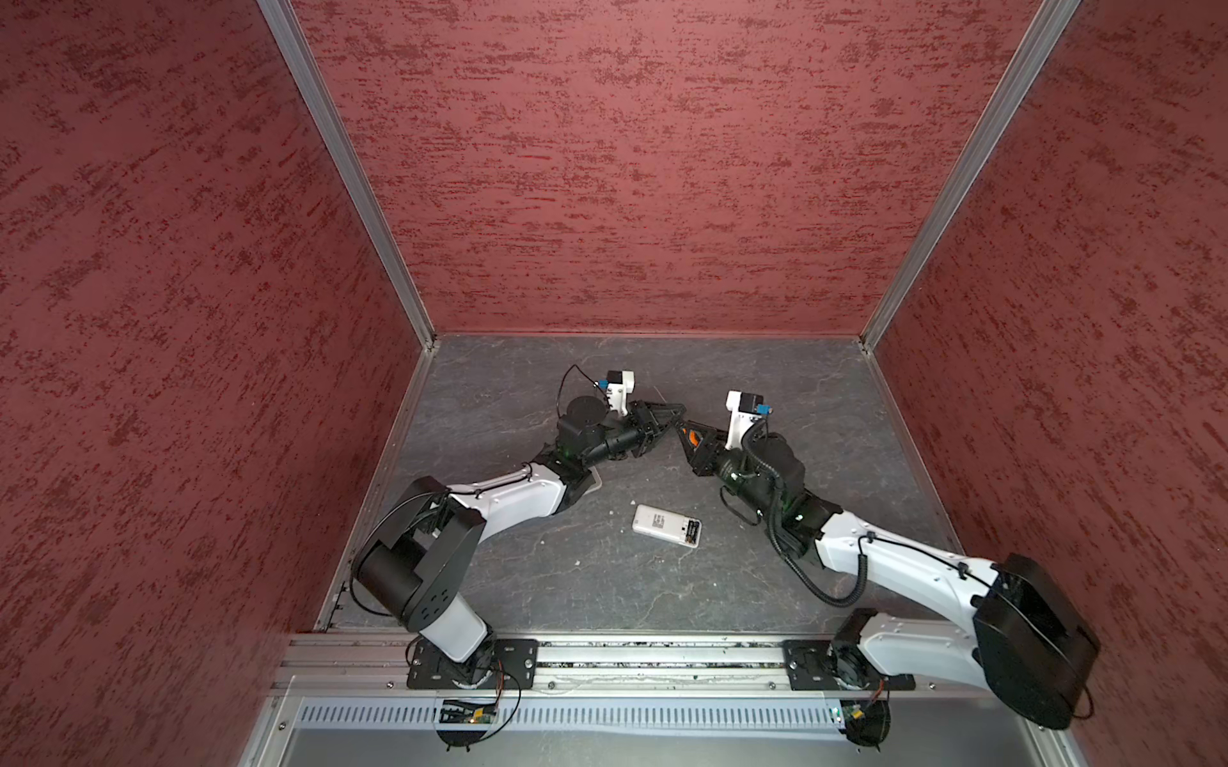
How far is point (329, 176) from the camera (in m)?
0.875
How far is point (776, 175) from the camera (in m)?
0.925
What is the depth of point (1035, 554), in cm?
76.6
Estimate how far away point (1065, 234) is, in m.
0.723
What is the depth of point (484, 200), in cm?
96.9
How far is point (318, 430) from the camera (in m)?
0.839
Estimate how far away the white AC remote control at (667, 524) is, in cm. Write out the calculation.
Physical size ≈ 13.3 cm
Opposite edges: (633, 516), (701, 533)
Size in the image = √((701 - 633)² + (533 - 516)²) = 70 px
Focal length ≈ 460 px
Distance from the camera = focal length · physical size / size in the image = 460 · 13.3 / 70 = 87.4 cm
